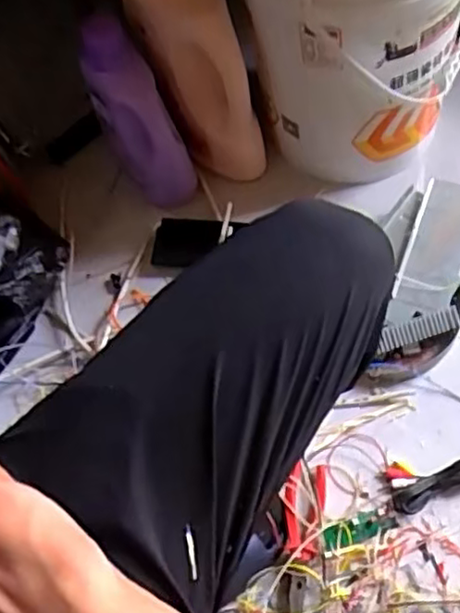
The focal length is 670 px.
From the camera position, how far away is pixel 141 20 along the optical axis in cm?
86.4

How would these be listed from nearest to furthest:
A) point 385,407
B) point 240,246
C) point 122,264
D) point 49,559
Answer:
point 49,559 < point 240,246 < point 385,407 < point 122,264

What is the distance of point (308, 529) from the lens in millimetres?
744

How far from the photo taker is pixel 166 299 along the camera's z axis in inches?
19.60

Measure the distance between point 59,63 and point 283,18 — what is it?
0.336 m

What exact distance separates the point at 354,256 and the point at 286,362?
101 millimetres

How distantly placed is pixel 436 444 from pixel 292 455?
368mm

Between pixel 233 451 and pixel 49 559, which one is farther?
pixel 233 451

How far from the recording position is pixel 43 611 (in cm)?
31.4

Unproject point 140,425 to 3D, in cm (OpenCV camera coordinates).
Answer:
(-5.4, 7.5, 43.4)

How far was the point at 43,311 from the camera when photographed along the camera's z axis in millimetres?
955

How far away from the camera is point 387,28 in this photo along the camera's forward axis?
731 millimetres

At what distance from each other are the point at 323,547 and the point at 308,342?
0.380m

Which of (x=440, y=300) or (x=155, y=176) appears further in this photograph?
(x=155, y=176)

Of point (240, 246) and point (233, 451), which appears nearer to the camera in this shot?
point (233, 451)

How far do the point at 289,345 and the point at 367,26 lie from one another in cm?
45.5

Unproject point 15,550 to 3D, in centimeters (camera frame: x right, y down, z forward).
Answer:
(-9.7, 11.3, 32.7)

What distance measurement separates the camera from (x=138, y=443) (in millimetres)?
432

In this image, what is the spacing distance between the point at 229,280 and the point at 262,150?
21.41 inches

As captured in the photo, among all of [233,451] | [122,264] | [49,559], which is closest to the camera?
[49,559]

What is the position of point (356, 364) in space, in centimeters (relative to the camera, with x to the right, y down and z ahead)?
(9.7, 4.4, 50.3)

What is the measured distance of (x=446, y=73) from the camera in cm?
82.7

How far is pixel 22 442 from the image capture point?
0.456 m
